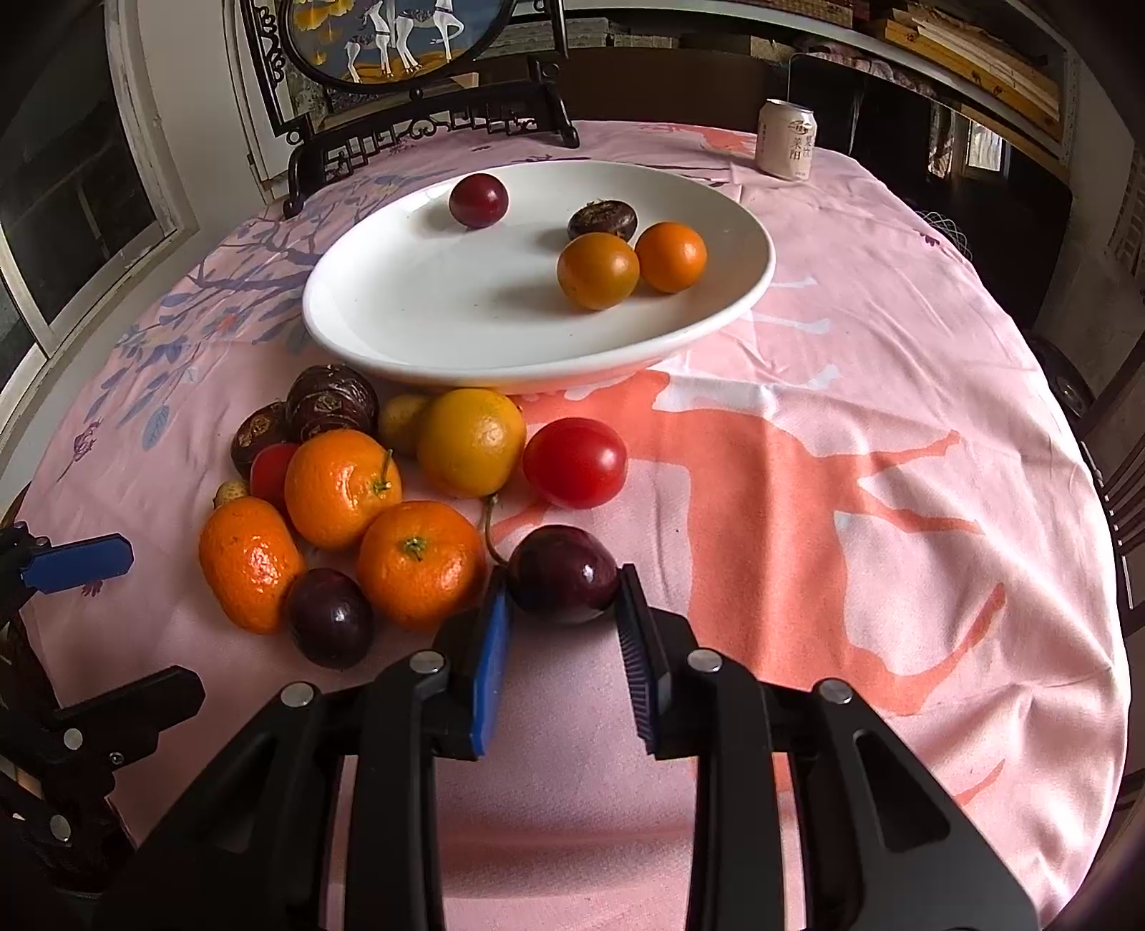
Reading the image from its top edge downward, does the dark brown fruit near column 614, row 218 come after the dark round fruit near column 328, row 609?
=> No
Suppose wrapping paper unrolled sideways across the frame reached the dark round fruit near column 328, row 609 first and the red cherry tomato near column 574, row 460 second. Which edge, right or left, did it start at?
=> Left
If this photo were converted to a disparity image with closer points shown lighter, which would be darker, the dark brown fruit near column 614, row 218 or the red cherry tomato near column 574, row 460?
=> The dark brown fruit
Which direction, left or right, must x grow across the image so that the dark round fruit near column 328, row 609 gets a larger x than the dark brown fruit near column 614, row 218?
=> Left
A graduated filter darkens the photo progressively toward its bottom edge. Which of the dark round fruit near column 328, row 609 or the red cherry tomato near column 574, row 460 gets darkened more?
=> The dark round fruit
